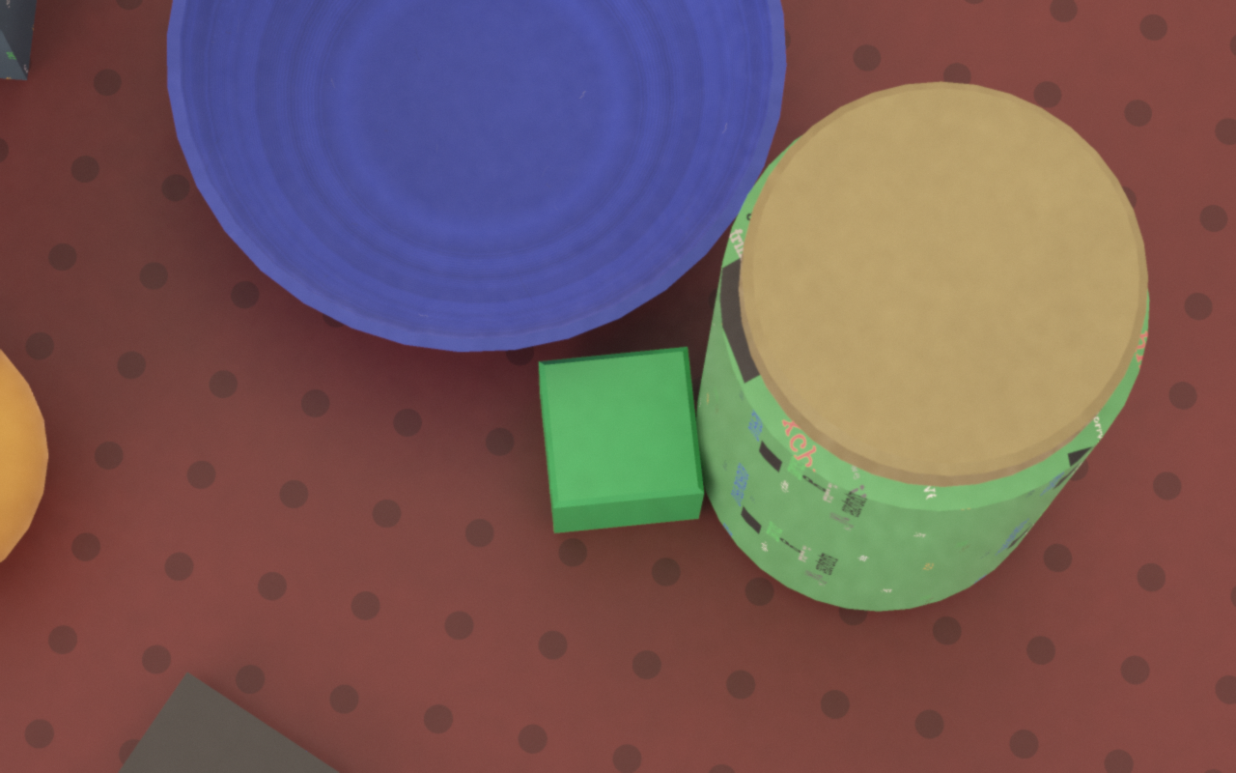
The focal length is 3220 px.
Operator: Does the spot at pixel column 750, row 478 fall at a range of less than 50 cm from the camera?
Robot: no
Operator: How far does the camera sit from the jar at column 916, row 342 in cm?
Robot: 61.5
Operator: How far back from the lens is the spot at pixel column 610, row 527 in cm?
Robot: 76.0
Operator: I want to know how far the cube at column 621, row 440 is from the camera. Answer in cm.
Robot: 73.1
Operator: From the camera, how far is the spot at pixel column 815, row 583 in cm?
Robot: 73.3
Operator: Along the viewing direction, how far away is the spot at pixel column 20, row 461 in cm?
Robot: 71.8
